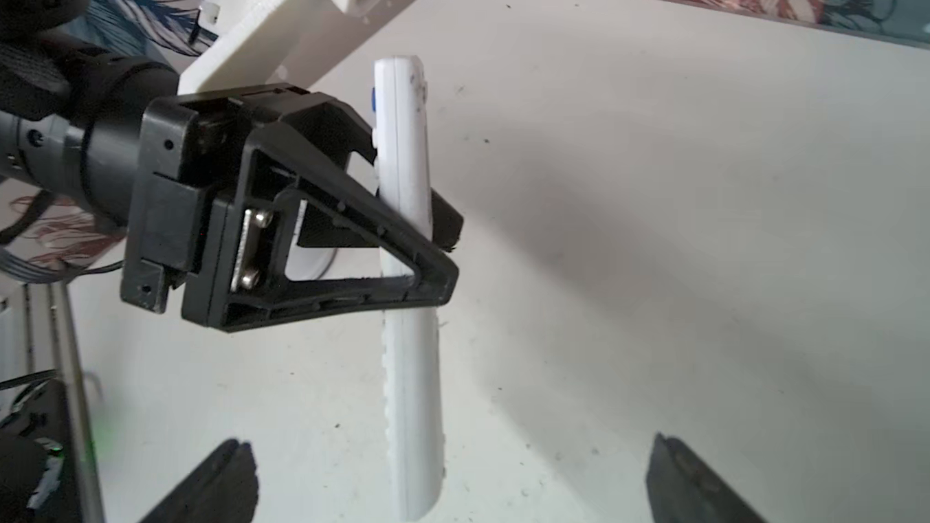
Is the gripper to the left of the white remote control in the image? No
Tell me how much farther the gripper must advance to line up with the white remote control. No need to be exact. Around 7 cm
